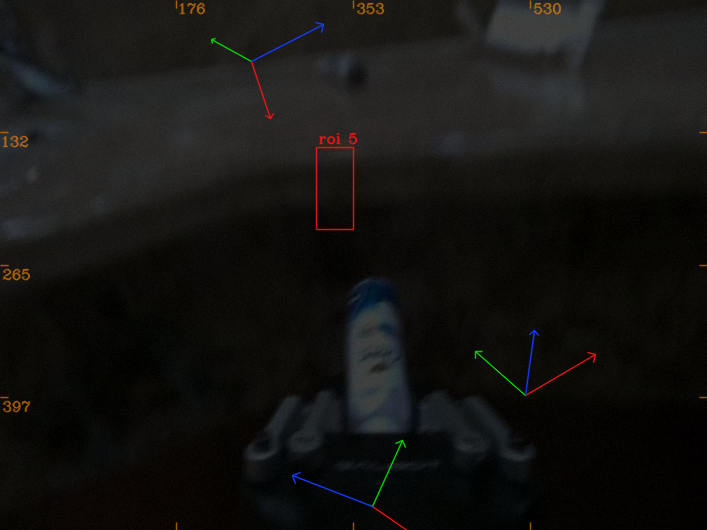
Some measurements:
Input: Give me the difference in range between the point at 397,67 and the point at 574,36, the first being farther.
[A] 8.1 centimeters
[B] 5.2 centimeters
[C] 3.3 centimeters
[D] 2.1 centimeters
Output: [A] 8.1 centimeters
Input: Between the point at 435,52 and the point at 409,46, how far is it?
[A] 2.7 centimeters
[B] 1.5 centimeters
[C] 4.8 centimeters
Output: [C] 4.8 centimeters
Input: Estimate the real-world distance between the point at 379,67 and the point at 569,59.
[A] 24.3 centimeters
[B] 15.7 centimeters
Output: [A] 24.3 centimeters
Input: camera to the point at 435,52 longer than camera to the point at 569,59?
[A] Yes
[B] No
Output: [A] Yes
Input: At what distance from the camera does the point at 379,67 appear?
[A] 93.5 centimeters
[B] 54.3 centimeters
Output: [B] 54.3 centimeters
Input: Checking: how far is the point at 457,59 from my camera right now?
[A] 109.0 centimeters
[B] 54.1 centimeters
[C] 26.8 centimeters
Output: [B] 54.1 centimeters
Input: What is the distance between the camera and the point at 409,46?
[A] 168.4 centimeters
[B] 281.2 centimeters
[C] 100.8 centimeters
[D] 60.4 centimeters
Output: [D] 60.4 centimeters
